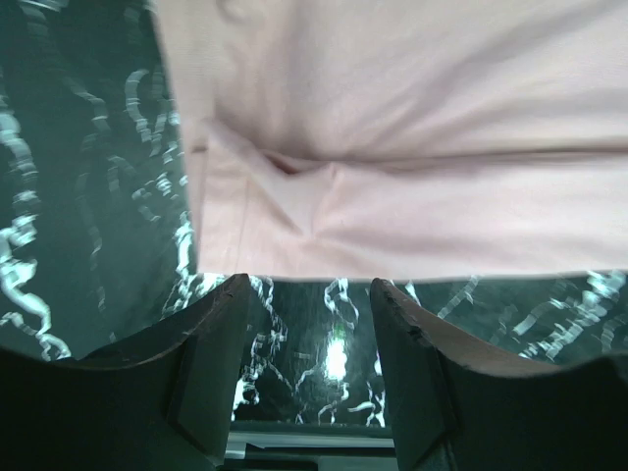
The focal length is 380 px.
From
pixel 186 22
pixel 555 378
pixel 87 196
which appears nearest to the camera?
pixel 555 378

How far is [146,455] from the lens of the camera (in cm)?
6.7

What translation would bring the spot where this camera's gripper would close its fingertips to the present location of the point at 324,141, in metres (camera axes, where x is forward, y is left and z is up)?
(0.082, -0.007, 0.078)

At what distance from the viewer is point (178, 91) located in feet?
0.725

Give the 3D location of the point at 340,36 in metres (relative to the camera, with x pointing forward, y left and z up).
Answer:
(0.216, -0.014, 0.115)

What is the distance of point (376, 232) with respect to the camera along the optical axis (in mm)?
250

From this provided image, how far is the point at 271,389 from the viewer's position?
32.8 centimetres

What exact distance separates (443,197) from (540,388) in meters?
0.215

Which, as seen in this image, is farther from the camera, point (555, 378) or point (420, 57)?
point (420, 57)

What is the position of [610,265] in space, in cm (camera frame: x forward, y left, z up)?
(27.6, -21.6, -1.9)

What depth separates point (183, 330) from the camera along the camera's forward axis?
9.1 centimetres

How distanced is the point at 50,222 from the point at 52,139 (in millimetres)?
57

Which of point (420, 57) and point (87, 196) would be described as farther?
point (87, 196)

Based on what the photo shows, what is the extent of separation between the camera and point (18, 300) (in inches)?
10.98

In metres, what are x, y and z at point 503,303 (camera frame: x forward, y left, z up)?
(0.301, -0.149, -0.051)

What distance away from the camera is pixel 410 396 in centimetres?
9.4

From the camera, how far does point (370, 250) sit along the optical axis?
0.256 metres

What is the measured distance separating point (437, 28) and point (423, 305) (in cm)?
19.1

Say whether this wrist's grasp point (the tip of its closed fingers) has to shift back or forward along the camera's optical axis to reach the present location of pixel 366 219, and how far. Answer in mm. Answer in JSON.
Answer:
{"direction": "forward", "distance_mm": 95}

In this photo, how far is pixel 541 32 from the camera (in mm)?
214

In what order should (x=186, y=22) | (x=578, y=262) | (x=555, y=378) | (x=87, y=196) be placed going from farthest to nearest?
(x=578, y=262) > (x=87, y=196) > (x=186, y=22) > (x=555, y=378)

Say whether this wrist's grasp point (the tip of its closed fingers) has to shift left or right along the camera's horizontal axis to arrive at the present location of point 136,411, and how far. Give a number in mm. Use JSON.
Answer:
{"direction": "left", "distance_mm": 25}

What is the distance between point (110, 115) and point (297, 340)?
0.677 ft

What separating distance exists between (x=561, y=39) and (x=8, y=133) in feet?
1.082

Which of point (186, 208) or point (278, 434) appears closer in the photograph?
point (186, 208)

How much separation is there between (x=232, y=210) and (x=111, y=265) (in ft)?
0.354

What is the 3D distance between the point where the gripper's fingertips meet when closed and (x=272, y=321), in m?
0.158
